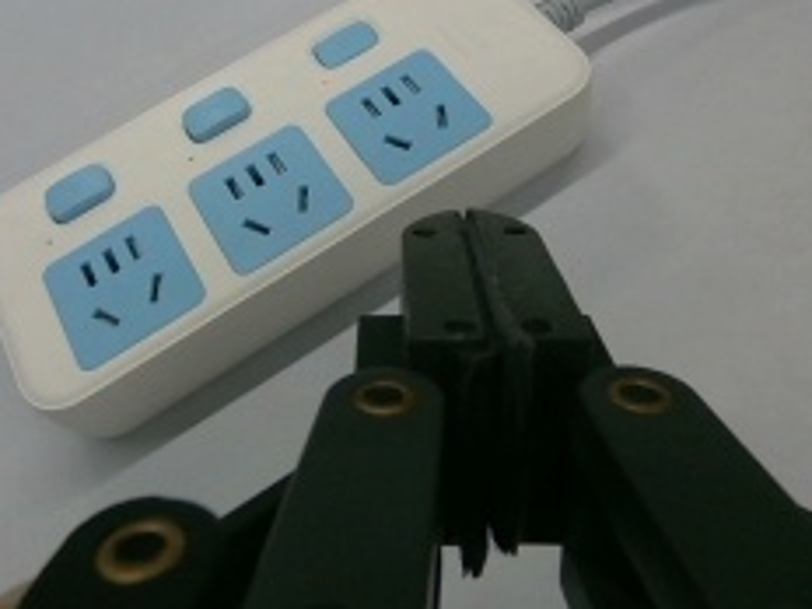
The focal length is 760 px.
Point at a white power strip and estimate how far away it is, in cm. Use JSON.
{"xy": [218, 218], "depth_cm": 19.2}
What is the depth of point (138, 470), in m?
0.194
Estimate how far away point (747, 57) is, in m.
0.235
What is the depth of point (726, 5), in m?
0.247
